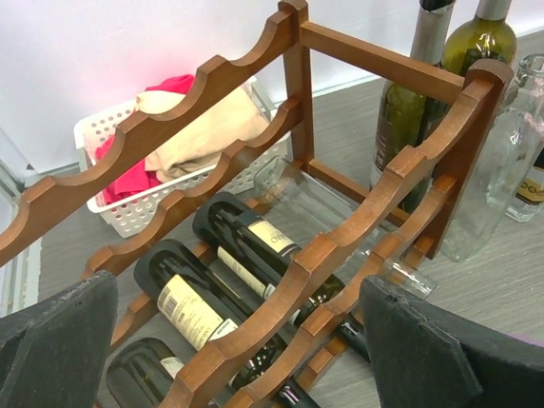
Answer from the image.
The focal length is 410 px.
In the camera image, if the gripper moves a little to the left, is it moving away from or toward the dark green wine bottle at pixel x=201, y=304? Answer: toward
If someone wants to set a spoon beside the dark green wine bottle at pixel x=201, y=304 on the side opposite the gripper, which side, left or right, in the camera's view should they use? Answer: left
